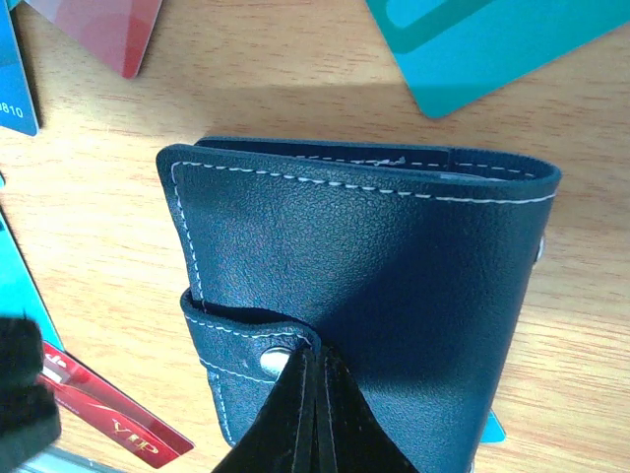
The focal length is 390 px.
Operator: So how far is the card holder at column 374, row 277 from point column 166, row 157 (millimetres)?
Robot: about 49 mm
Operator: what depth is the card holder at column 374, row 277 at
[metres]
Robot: about 0.076 m
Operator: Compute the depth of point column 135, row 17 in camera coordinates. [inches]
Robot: about 3.1 in
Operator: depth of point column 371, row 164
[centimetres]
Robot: about 8.0 cm
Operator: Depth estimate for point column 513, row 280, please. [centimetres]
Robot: about 6.9 cm
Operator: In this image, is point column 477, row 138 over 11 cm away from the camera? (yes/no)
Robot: no
